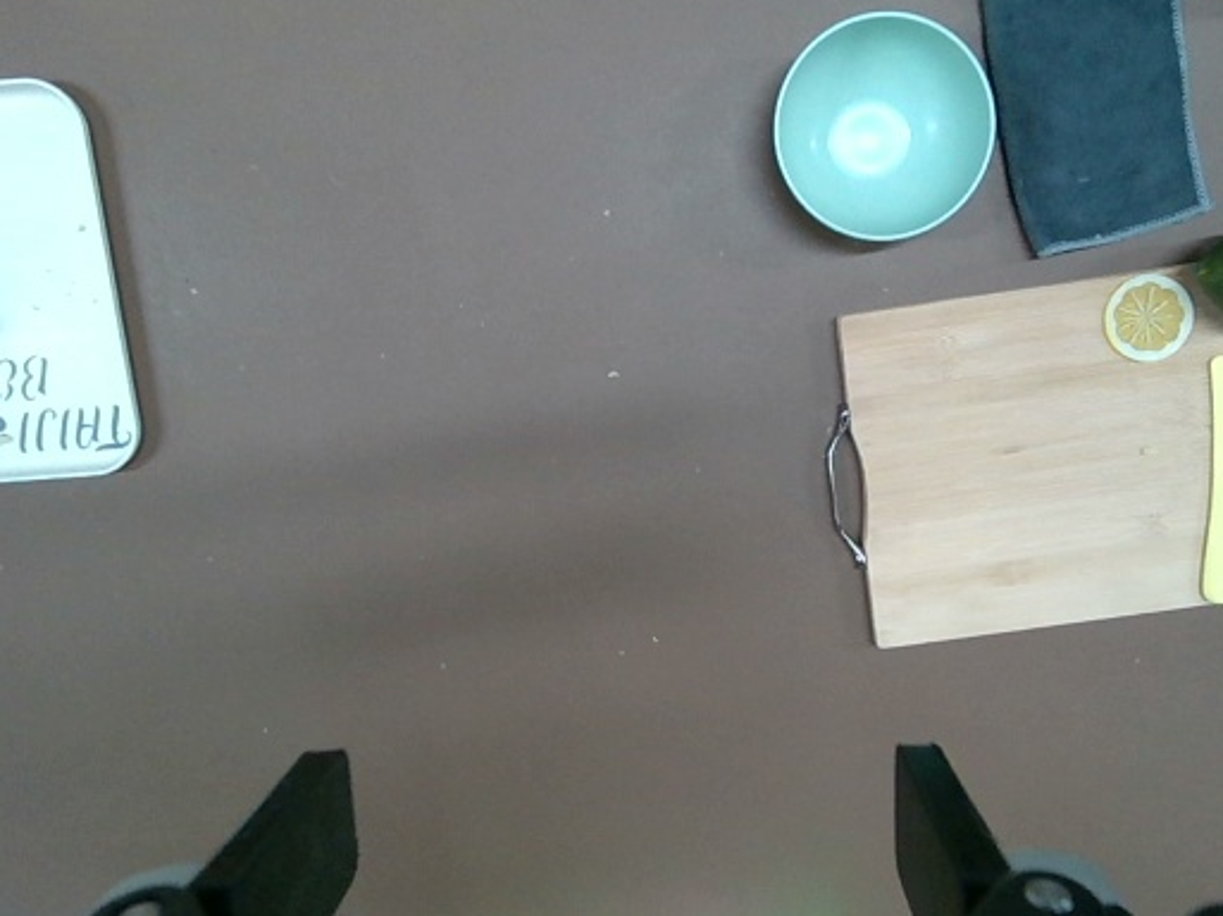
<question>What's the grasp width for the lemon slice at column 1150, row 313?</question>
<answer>My estimate is 5.9 centimeters.</answer>
